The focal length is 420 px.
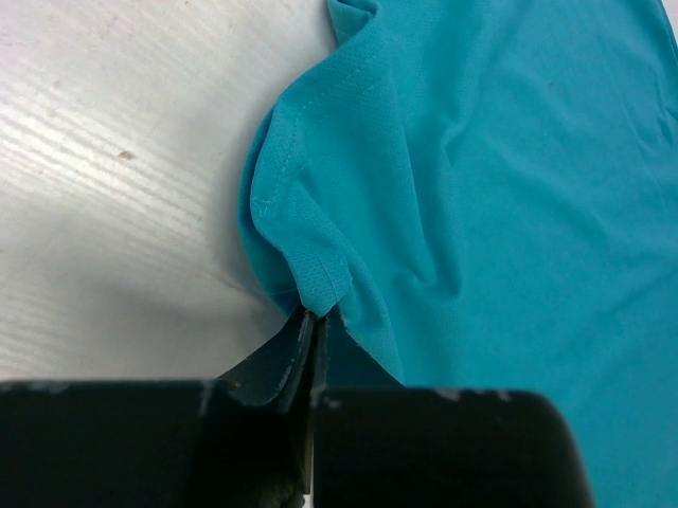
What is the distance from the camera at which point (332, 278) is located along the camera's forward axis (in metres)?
0.155

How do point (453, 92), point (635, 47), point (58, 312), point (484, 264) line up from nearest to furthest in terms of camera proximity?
point (58, 312) < point (453, 92) < point (484, 264) < point (635, 47)

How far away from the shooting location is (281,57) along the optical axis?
0.541ft

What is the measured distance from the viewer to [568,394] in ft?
0.980

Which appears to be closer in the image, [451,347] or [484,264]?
[451,347]

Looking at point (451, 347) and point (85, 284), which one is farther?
point (451, 347)

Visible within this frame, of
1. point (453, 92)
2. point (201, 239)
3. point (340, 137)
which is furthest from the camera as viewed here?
point (453, 92)

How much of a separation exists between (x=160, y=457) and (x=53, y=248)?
126mm

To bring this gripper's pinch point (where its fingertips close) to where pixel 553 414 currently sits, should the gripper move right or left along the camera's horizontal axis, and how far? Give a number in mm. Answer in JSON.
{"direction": "right", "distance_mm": 22}

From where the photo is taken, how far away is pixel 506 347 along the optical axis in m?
0.254

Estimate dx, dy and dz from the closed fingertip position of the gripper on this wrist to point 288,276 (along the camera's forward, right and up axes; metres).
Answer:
(0.012, -0.014, 0.010)

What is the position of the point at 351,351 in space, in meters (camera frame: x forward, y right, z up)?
(0.094, 0.003, -0.021)

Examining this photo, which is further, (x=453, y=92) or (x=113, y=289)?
(x=453, y=92)

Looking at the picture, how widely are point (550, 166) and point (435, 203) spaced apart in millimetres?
112

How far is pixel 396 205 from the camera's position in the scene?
0.617 ft

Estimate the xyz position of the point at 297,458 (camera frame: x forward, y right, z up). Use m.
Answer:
(0.059, -0.006, -0.028)

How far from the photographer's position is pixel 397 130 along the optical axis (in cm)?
18.0

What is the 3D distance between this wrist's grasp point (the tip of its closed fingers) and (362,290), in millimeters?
33

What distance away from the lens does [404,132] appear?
18.5 centimetres

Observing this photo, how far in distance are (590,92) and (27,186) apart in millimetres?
326

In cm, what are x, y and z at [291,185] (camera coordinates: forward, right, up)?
(16.5, -1.8, 2.9)

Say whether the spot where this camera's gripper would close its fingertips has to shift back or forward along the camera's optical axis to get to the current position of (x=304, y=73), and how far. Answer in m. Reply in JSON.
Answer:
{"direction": "forward", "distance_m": 0.021}

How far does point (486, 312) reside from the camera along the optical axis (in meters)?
0.241

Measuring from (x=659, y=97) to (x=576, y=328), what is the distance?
8.11 inches

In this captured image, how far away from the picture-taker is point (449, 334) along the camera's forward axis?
21.3cm

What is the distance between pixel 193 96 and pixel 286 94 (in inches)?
1.36

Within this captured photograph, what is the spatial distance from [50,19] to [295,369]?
12.9 cm
